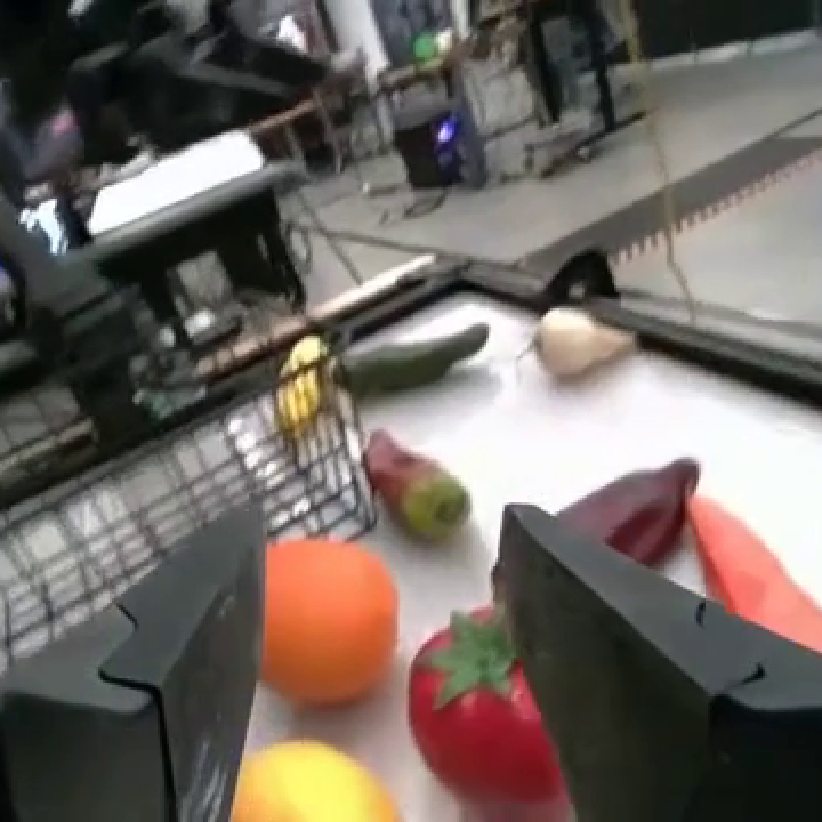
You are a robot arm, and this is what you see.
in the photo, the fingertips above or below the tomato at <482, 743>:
Above.
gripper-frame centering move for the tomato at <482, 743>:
Move the gripper 4 centimeters right and 13 centimeters down.
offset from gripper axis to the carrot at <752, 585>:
Move 16 centimeters right and 10 centimeters down.
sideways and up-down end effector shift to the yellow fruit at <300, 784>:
Left 1 centimeter and down 15 centimeters.
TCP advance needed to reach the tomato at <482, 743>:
9 centimeters.
